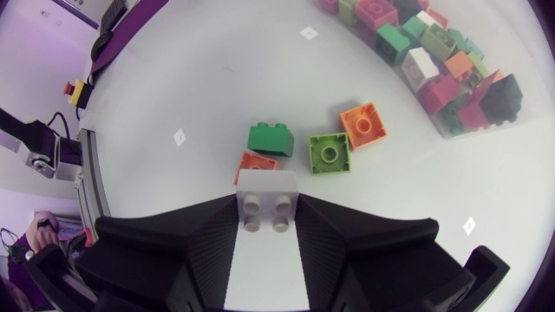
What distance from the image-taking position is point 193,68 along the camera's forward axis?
0.791ft

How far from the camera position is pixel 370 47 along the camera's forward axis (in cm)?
17.3

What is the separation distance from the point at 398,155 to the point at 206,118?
20.3 cm

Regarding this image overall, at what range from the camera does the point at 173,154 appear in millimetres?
222

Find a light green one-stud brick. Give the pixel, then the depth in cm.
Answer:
(329, 152), 15.5 cm

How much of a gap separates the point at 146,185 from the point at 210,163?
114 mm

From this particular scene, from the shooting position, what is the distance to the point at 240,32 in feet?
0.759

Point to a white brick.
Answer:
[266,199]

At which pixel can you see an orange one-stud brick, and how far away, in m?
(364, 124), 0.150 m

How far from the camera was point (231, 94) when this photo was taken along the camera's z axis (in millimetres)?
213

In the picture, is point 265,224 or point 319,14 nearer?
point 265,224

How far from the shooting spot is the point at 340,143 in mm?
153

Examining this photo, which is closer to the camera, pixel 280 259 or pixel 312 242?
pixel 312 242

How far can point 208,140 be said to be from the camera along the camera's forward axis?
209 mm

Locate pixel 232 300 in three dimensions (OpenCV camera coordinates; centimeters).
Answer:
(-4.1, 17.0, 16.5)

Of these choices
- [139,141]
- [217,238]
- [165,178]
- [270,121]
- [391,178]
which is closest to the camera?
[217,238]

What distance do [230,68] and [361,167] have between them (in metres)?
0.182

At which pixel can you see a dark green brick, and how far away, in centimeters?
[270,138], 15.5 centimeters

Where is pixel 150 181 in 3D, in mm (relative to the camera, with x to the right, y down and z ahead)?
(-159, 48, 227)

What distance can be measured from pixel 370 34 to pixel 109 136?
0.435 m

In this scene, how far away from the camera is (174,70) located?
254mm
